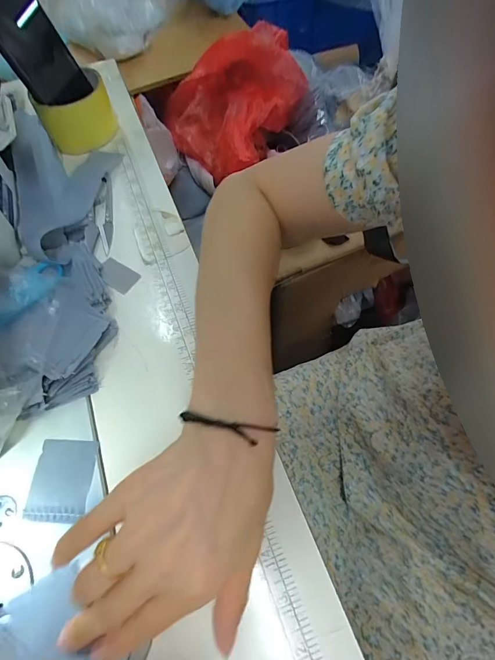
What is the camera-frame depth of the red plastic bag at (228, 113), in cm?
61.0
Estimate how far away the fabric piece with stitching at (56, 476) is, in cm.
26.7
